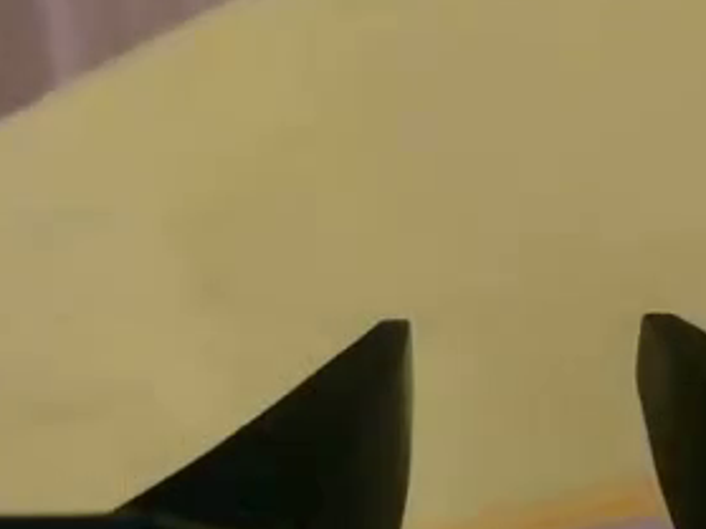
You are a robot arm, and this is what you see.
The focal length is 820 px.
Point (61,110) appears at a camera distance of 23 cm.
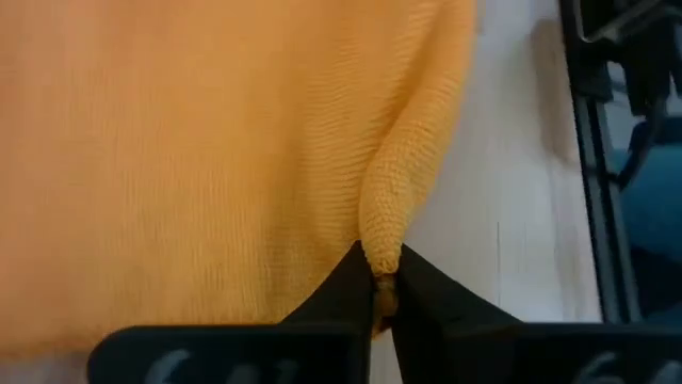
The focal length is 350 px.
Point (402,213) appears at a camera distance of 9 cm.
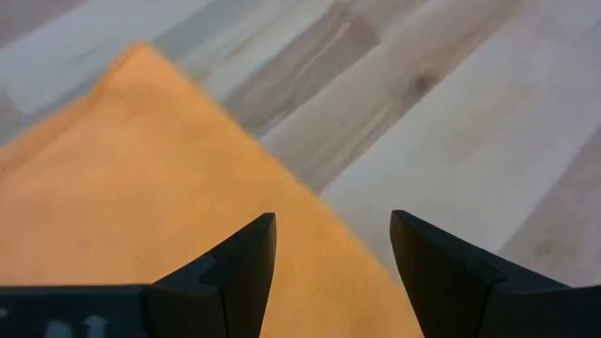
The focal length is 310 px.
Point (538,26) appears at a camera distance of 21 cm.
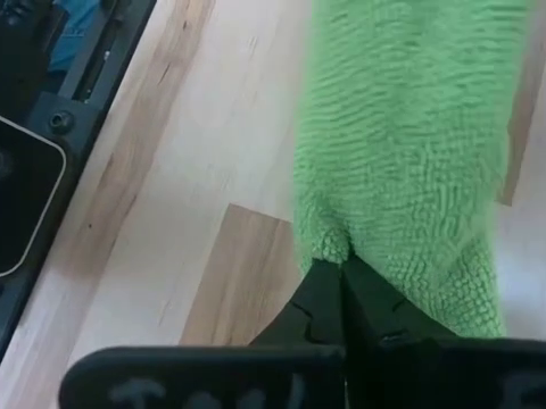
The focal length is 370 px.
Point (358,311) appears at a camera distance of 7 cm.
